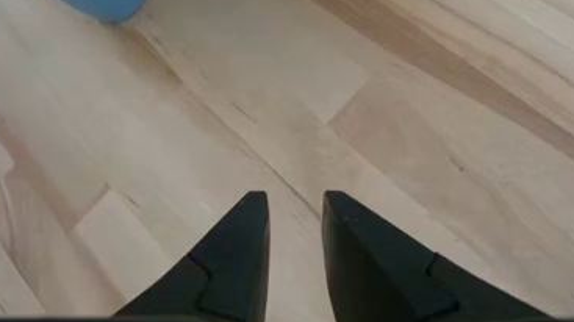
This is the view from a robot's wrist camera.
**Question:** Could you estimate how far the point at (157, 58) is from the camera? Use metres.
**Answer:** 0.392 metres.

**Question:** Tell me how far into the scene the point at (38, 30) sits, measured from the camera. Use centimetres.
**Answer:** 42.3 centimetres.

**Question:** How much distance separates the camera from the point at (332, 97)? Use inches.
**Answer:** 14.0 inches.

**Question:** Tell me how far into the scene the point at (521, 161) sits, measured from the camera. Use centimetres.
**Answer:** 32.3 centimetres.

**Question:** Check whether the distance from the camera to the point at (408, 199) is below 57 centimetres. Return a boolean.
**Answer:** True

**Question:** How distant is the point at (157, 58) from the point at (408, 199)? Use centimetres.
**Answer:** 21.6 centimetres.

